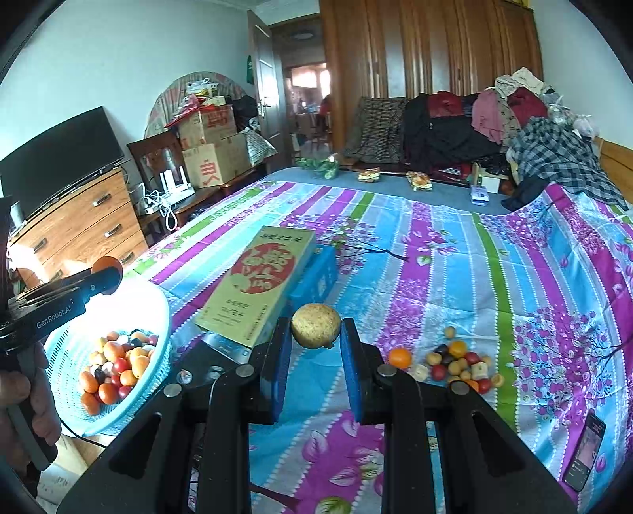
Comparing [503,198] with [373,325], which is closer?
[373,325]

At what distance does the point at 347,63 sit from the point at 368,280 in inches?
78.35

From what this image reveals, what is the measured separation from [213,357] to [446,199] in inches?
40.73

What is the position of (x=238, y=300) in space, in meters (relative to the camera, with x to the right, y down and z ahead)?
(-0.122, 0.058, 0.365)

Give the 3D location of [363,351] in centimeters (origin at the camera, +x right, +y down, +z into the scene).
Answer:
(1.8, 3.4, 8.9)

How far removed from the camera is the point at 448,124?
1148mm

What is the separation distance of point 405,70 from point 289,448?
2245mm

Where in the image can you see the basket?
(71, 399)

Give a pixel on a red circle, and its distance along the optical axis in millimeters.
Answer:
(261, 285), 379 millimeters

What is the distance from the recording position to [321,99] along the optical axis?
217.3 cm

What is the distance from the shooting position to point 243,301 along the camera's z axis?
1.188 feet

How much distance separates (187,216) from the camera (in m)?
1.361

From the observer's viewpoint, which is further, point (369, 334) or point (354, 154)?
point (354, 154)

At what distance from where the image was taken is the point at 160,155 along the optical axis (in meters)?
1.402

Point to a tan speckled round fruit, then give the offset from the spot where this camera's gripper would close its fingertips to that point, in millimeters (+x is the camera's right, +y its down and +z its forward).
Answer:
[315, 325], offset (-1, -8, -19)

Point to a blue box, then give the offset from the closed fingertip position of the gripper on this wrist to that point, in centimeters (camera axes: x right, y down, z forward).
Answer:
(317, 277), offset (0.1, -1.0, 31.9)

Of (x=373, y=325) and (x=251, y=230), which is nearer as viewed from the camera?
(x=373, y=325)

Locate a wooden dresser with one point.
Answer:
[79, 229]

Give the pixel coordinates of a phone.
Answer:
[584,451]

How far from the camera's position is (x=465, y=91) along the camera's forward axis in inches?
50.00

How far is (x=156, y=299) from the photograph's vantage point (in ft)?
1.203

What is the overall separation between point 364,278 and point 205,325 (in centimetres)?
35.4

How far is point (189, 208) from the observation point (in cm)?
135.2
